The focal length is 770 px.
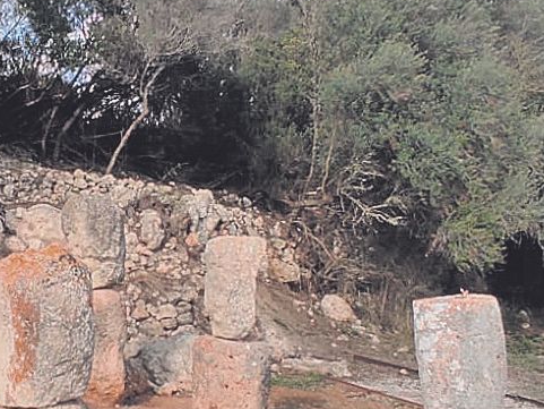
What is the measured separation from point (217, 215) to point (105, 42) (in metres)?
4.58

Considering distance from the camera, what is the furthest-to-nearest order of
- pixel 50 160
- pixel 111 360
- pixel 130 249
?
pixel 50 160
pixel 130 249
pixel 111 360

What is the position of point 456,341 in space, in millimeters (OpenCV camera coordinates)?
(1030, 815, 5012)

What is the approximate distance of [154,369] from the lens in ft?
33.3

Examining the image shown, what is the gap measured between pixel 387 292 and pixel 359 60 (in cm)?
466

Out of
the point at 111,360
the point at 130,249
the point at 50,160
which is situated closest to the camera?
the point at 111,360

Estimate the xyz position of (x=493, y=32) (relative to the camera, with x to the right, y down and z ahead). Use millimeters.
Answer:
(4235, -3484, 17294)

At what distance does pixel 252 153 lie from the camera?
18.0m

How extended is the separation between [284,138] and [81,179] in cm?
440

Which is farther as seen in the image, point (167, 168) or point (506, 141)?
point (167, 168)

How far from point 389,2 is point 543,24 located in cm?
393

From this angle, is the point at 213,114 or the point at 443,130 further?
the point at 213,114

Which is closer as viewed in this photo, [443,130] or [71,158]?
[443,130]

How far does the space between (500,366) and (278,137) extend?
12.4 m

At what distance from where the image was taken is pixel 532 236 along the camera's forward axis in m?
16.6

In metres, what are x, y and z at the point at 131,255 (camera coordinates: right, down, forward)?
(-2.64, 0.95, 14.23)

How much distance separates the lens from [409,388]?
11.4m

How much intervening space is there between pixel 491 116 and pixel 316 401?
283 inches

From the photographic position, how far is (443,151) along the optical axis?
1490 centimetres

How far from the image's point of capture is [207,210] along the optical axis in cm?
1577

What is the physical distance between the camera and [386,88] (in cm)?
1551

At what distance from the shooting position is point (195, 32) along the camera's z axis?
16.4 m

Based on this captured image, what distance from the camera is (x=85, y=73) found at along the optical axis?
1714 cm
